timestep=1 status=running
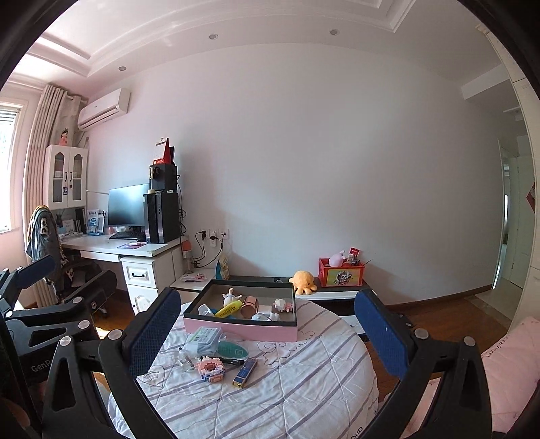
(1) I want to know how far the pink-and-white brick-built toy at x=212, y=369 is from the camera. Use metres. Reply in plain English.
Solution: It's about 0.33 m away.
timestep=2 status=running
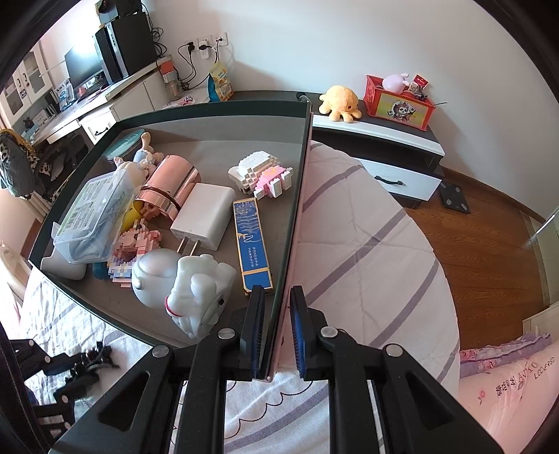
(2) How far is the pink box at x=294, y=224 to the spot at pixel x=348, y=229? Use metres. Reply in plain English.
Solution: I'd say 0.07 m.
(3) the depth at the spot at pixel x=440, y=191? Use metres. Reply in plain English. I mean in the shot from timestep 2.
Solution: Roughly 1.09 m.
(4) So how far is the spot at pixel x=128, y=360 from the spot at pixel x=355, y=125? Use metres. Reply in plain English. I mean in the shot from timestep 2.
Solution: I'd say 0.99 m.
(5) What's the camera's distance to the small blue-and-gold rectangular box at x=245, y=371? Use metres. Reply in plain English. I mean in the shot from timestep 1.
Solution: Close to 0.33 m.
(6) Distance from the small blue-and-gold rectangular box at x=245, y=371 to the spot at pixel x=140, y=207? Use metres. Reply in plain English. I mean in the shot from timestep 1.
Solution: I get 1.65 m.
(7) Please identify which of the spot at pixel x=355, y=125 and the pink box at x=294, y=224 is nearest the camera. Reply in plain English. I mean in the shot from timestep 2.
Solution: Going with the pink box at x=294, y=224.
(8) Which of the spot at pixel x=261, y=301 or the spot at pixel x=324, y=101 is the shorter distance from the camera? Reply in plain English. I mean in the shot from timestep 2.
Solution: The spot at pixel x=261, y=301 is closest.
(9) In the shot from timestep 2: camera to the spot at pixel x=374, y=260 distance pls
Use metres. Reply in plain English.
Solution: It's about 0.16 m away.
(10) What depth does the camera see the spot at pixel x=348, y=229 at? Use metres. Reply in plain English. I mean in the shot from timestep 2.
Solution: I'd say 0.17 m.
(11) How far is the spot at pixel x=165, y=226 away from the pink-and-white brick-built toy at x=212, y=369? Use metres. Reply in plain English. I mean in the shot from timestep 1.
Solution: Straight line: 1.28 m.
